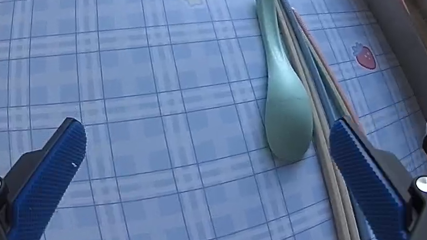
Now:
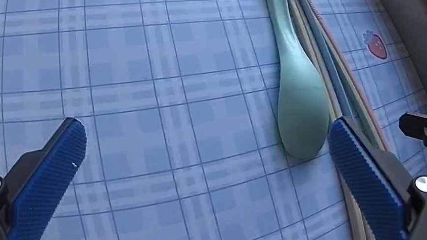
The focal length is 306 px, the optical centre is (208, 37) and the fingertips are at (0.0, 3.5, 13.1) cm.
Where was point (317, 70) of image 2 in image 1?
[302, 82]
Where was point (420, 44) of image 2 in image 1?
[411, 53]
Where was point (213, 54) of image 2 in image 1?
[208, 70]
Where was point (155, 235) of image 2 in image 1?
[156, 223]
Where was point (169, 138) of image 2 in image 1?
[170, 142]
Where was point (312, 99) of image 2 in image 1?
[296, 109]
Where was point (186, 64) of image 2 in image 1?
[185, 79]
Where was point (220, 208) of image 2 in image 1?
[214, 201]
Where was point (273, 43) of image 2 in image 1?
[263, 59]
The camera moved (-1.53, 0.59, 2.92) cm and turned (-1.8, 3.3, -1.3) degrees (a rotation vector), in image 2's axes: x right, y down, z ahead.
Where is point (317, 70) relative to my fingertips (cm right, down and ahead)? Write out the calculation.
Same point in image 1: (302, 82)
Lens distortion: small
Without the rotation = (302, 82) rotated by (1.8, -3.3, 1.3) degrees = (282, 73)
Parallax in x = 282 − 317 = -35 px
Pixels from centre = 282 − 208 = 74 px
Depth = (focal length × move right − pixels from centre × move ahead) ÷ parallax = (306 × (-1.53) − 74 × 2.92) ÷ (-35) = (-468.18 − 216.08) ÷ (-35) = -684.26 ÷ (-35) = 19.6 cm
Right of the camera ≈ 7.3 cm
Down from the camera ≈ 2.2 cm
Offset = (right, down, depth) − fingertips = (7.3, 2.2, 19.6) − (0.0, 3.5, 13.1) = (7.3, -1.3, 6.5) cm
Between the fingers? no
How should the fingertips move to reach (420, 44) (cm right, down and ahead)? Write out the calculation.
Same point in image 1: (411, 53)
Lens distortion: too large to triangulate
Depth by eye ≈ 23.5 cm
Right of the camera ≈ 19.8 cm
Down from the camera ≈ 0.7 cm
Offset = (right, down, depth) − fingertips = (19.8, 0.7, 23.5) − (0.0, 3.5, 13.1) = (19.8, -2.8, 10.4) cm
Between the fingers? no
